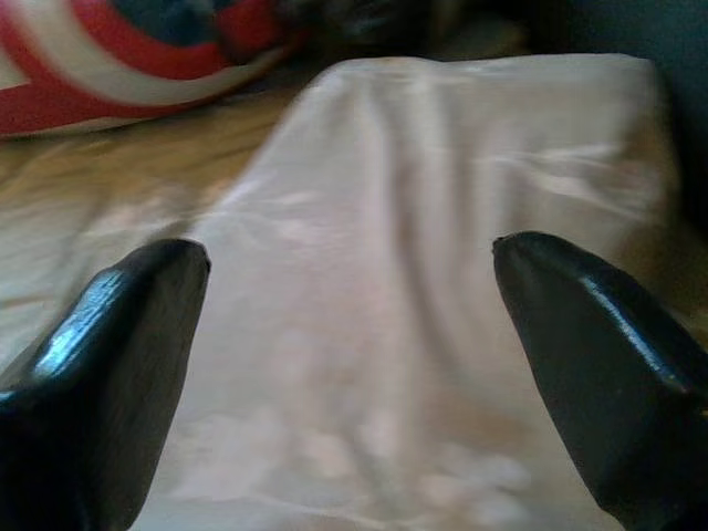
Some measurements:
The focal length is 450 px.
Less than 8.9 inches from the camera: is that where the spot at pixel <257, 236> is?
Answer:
no
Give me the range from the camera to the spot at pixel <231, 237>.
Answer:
approx. 356 millimeters
